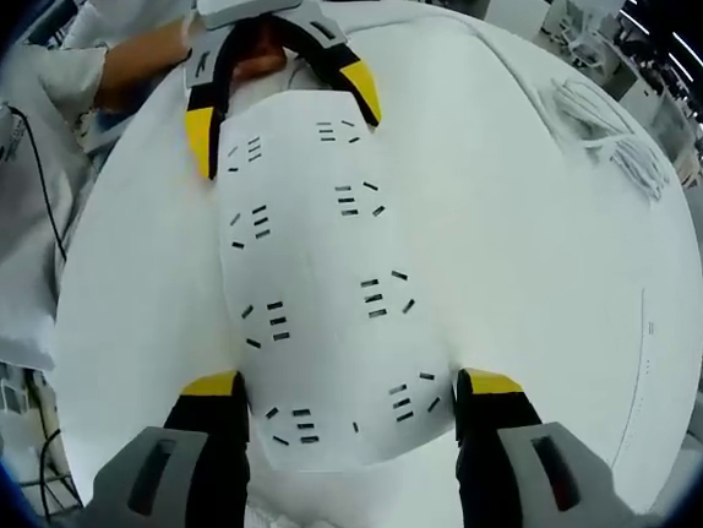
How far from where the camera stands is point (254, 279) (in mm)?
106

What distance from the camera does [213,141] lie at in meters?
0.136

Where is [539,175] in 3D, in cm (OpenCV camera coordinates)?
(15.1, -7.1, 16.0)

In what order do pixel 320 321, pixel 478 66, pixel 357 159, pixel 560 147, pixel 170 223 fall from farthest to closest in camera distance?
pixel 478 66 > pixel 560 147 > pixel 170 223 > pixel 357 159 > pixel 320 321

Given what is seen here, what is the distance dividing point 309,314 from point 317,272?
0.056 ft

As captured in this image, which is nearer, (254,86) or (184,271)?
(184,271)

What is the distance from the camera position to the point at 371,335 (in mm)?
99

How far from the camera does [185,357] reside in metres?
0.124

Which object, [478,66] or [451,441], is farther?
[478,66]

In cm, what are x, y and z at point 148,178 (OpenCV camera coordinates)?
(-16.7, -7.0, 15.6)

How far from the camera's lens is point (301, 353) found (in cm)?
9.7

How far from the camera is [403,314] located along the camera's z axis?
104 mm

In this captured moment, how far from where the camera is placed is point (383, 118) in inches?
6.60

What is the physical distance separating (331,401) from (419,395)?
0.119 ft

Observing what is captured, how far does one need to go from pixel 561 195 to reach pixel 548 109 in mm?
128

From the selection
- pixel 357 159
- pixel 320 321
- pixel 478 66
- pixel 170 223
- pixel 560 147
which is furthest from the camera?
pixel 478 66

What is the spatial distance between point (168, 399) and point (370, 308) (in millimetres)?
141

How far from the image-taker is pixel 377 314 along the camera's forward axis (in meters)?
0.101

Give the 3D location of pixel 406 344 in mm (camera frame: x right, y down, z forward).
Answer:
(22, 33, 100)

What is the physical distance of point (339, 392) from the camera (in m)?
0.092

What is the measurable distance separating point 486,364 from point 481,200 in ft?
0.337

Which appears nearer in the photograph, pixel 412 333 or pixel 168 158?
pixel 412 333
